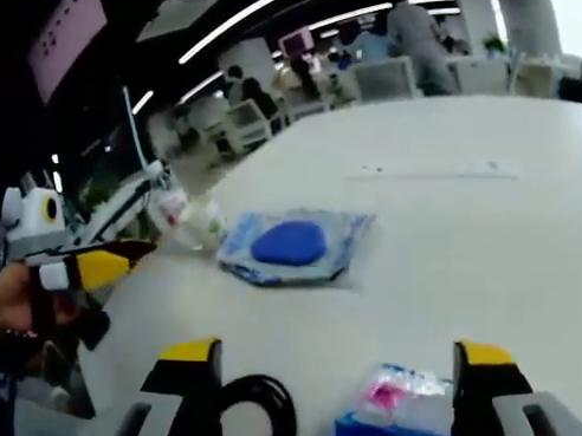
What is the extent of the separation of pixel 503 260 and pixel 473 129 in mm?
393

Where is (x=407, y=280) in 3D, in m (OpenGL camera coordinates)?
(0.112, -0.061, -0.219)

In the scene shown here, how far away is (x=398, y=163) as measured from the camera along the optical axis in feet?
1.354

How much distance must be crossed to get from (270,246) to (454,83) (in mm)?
2869

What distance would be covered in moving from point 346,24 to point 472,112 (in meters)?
2.951

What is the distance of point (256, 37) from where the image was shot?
441.4cm

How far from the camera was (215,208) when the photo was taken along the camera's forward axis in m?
0.390

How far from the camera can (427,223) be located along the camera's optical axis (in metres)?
0.268

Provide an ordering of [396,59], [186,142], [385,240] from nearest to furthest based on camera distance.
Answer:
[385,240], [396,59], [186,142]

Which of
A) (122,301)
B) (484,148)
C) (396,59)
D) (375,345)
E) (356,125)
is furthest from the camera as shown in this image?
(396,59)

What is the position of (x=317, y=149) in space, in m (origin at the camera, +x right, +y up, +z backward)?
(0.065, 0.177, -0.630)

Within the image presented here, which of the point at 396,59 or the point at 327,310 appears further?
the point at 396,59

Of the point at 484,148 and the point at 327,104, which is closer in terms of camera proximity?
the point at 484,148

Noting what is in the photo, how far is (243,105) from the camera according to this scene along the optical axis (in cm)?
262.5

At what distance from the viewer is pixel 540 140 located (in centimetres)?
29.6

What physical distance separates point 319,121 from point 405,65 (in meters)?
0.970

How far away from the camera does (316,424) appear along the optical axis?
14.5cm

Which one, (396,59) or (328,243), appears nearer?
(328,243)

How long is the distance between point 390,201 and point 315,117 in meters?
0.794

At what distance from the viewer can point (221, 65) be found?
4.622 metres

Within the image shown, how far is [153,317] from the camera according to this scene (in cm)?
34.3

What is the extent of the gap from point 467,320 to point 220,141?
4.727m

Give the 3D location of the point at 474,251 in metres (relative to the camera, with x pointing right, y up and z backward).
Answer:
(0.187, -0.032, -0.206)
